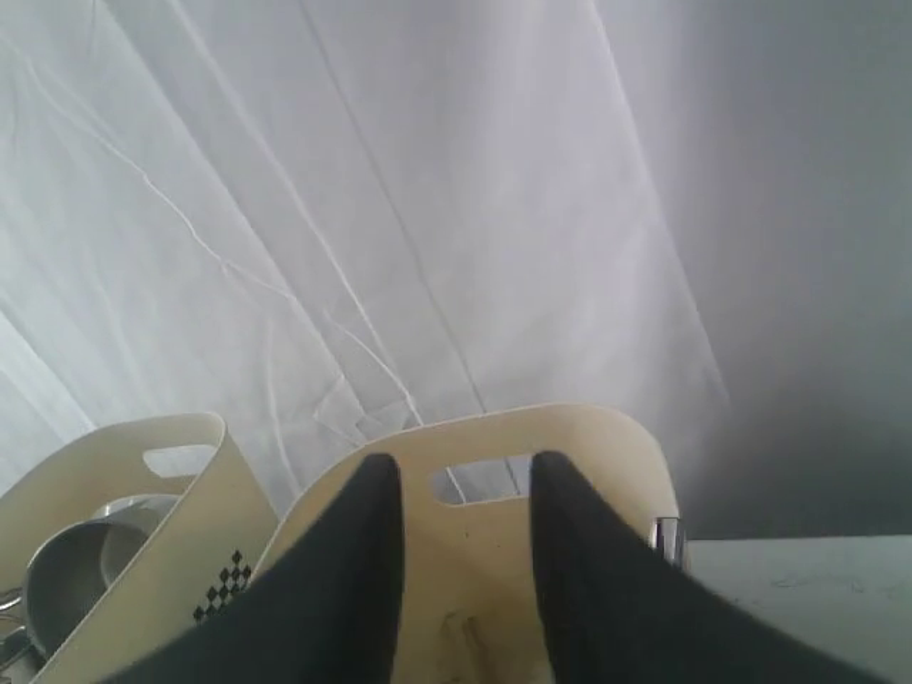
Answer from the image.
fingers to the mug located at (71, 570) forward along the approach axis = 25.5 centimetres
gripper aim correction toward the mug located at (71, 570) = left by 23.4 centimetres, then down by 22.7 centimetres
